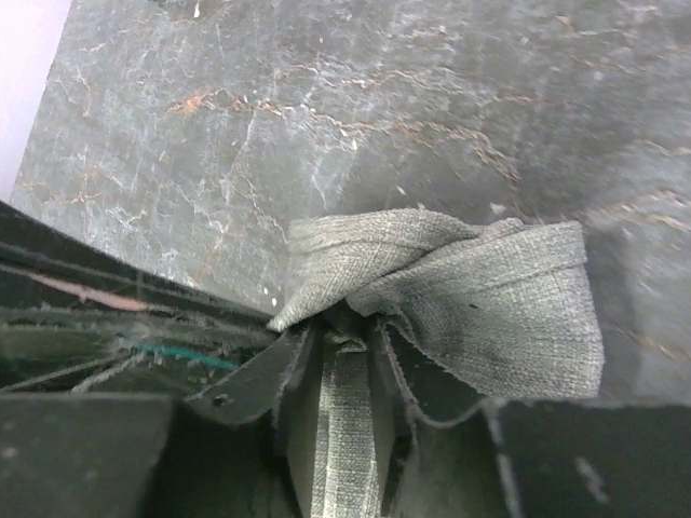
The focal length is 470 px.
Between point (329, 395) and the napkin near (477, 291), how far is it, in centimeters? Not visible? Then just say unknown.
Around 6.7 cm.
